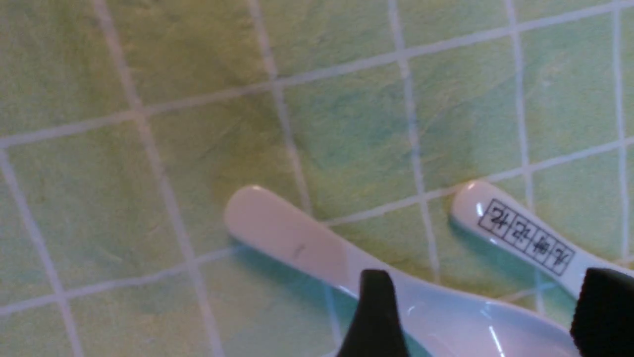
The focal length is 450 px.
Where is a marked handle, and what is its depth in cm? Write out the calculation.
Location: (524, 233)
Edges: (522, 260), (545, 223)
Span in pixels = √((545 − 522)² + (260 − 223)²) = 44 px
True span ≈ 1.5 cm
Distance = focal length × true span ÷ span in pixels = 450 × 1.5 ÷ 44 = 15.3 cm
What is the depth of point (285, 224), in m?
0.136
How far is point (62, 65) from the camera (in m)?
0.119
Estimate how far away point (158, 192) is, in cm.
13.1
